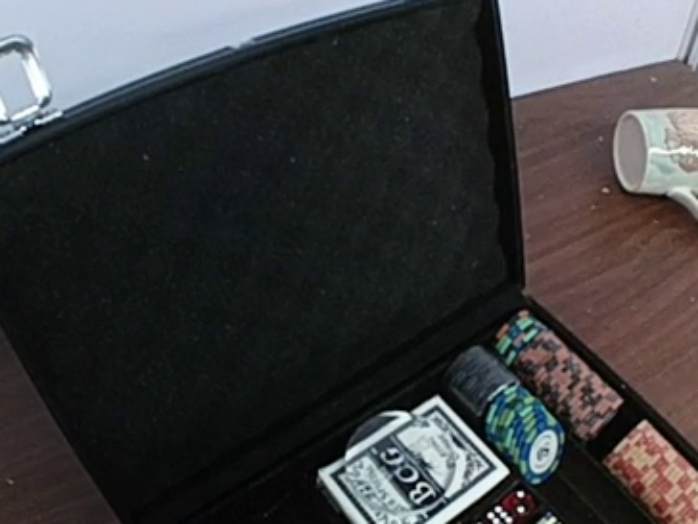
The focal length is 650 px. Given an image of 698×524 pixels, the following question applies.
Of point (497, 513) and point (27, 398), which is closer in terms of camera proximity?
point (497, 513)

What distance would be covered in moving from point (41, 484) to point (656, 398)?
41.6 cm

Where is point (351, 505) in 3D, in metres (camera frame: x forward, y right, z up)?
(0.326, 0.002, -0.129)

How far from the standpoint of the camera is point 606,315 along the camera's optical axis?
461 millimetres

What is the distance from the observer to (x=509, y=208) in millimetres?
403

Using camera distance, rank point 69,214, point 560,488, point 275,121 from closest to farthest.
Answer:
point 69,214, point 275,121, point 560,488

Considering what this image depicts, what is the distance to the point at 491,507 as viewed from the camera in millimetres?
337

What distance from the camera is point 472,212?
395 mm

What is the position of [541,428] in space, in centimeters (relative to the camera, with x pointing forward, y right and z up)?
(35.1, 11.1, -9.4)

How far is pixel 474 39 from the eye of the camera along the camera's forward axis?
0.353m

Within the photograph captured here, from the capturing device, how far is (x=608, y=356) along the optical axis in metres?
0.434

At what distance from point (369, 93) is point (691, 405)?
1.008ft

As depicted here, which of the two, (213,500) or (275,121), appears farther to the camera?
(213,500)

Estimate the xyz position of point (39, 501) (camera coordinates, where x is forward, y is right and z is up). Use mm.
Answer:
(348, -193, -144)

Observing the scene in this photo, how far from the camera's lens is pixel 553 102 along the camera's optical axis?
669 millimetres

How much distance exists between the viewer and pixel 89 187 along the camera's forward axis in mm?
252

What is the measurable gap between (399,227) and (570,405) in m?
0.146

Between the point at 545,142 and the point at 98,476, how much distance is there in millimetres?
503

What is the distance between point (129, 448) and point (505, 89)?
11.40 inches

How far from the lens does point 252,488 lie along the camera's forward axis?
0.329 metres

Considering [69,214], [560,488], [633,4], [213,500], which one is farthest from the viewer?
[633,4]

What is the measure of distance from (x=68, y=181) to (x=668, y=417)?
39.2 cm

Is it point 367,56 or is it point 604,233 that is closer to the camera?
point 367,56
